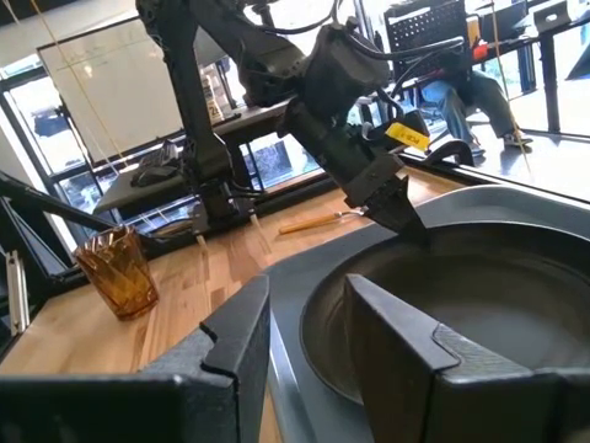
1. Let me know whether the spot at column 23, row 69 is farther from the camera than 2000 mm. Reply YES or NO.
YES
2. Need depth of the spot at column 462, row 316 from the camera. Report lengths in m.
Close to 0.347 m.
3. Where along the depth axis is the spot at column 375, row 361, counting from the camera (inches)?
3.2 in from the camera.
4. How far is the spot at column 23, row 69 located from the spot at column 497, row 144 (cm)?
I get 382.5 cm.
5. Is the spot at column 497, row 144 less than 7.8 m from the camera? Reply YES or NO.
YES
